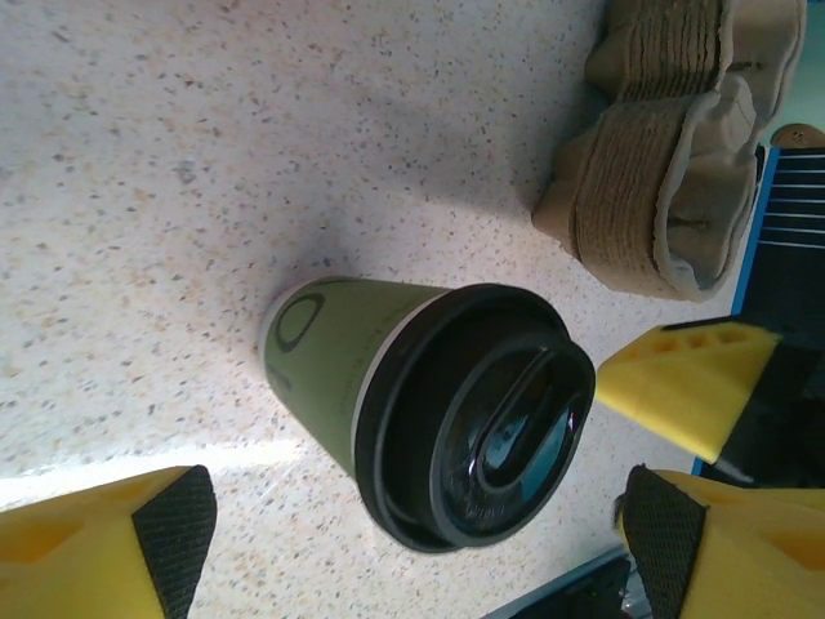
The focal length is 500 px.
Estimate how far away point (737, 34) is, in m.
0.320
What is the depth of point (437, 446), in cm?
12.9
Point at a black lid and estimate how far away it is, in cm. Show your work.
Position in the image: (480, 393)
Edge pixels: (409, 544), (534, 294)
Apparent size = sqrt((534 - 409)**2 + (544 - 294)**2) = 280 px
True size ~ 8.4 cm
Distance = focal length * true size / apparent size = 500 * 8.4 / 280 = 15.0 cm
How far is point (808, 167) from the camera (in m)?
0.622
